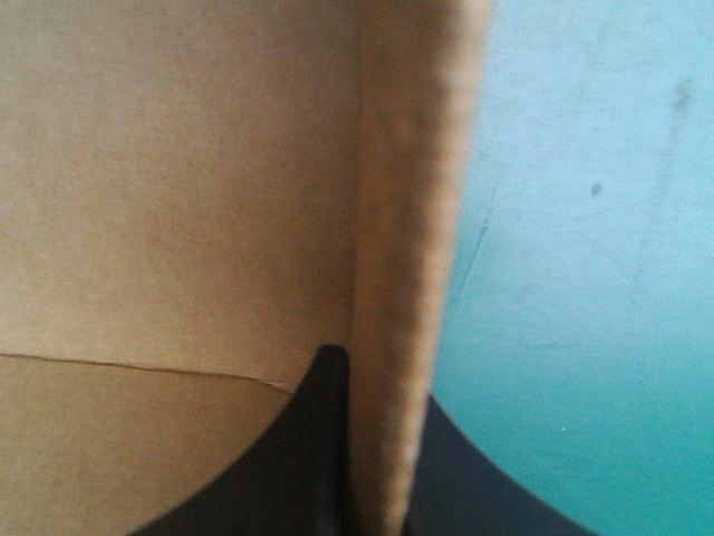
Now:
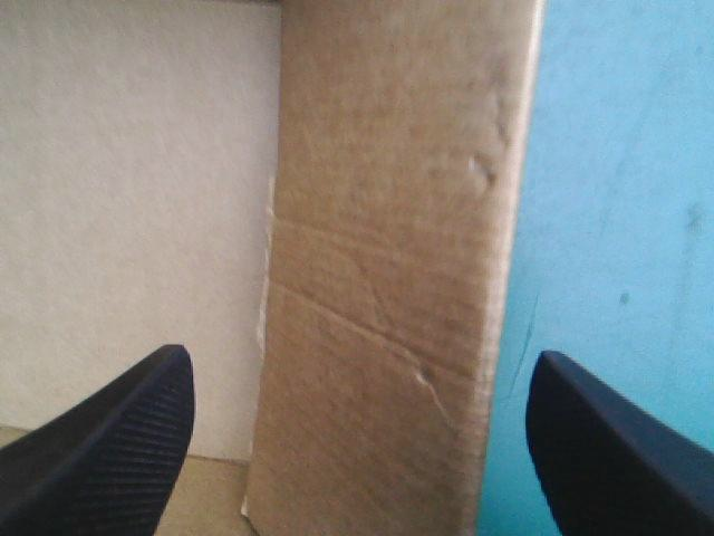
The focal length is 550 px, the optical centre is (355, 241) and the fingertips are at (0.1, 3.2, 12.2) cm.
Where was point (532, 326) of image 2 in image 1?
[487, 223]
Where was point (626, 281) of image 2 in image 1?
[600, 168]
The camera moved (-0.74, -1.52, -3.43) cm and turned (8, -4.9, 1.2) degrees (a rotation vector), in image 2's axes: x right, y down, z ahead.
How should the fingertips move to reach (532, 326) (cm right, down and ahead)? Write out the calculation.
In image 1: (487, 223)
Lens distortion: small
Without the rotation = (487, 223) rotated by (-8, 4.9, -1.2) degrees = (539, 297)
Shift in y = 297 - 326 = -29 px
Pixels from centre = 297 - 241 = 56 px
Depth = (focal length * move down - pixels from centre * move ahead) / shift = (550 * (-1.52) - 56 * (-3.43)) / (-29) = (-836 - (-192.08)) / (-29) = -643.92 / (-29) = 22.2 cm
Right of the camera = (x - centre x) * depth / focal length = (532 - 355) * 22.2 / 550 = 7.1 cm
Down from the camera = (y - centre y) * depth / focal length = (326 - 241) * 22.2 / 550 = 3.4 cm
Offset = (right, down, depth) - fingertips = (7.1, 3.4, 22.2) - (0.1, 3.2, 12.2) = (7.0, 0.2, 10.0) cm
Would the fingertips close on that exact spot? no
